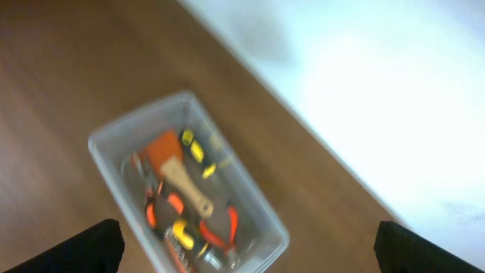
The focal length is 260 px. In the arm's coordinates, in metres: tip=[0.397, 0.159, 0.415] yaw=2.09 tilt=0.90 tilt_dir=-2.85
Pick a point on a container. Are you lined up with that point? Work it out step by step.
Container: at (175, 113)
Going straight down, the gripper lands at: (185, 255)
Offset right in the picture ≈ -0.049 m
Offset up in the picture ≈ 0.243 m
Picture right, in the arm's axes = (cos(yaw), sin(yaw)) = (cos(2.09), sin(2.09)) = (-0.496, 0.868)
Picture up, in the arm's axes = (-sin(yaw), cos(yaw)) = (-0.868, -0.496)
Move = offset right × picture right + offset up × picture up = -0.049 × (-0.496, 0.868) + 0.243 × (-0.868, -0.496) = (-0.187, -0.163) m
Goal = tip + move = (0.397, 0.159) + (-0.187, -0.163) = (0.210, -0.004) m
Distance to move = √((-0.187)² + (-0.163)²) = 0.248 m
Lined up (within 0.02 m)? 0.248 ≥ 0.02, so no
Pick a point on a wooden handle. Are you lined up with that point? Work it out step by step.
Wooden handle: at (173, 171)
Going straight down, the gripper lands at: (185, 255)
Offset right in the picture ≈ -0.039 m
Offset up in the picture ≈ 0.145 m
Picture right, in the arm's axes = (cos(yaw), sin(yaw)) = (cos(2.09), sin(2.09)) = (-0.496, 0.868)
Picture up, in the arm's axes = (-sin(yaw), cos(yaw)) = (-0.868, -0.496)
Move = offset right × picture right + offset up × picture up = -0.039 × (-0.496, 0.868) + 0.145 × (-0.868, -0.496) = (-0.107, -0.106) m
Goal = tip + move = (0.397, 0.159) + (-0.107, -0.106) = (0.290, 0.053) m
Distance to move = √((-0.107)² + (-0.106)²) = 0.151 m
Lined up (within 0.02 m)? 0.151 ≥ 0.02, so no
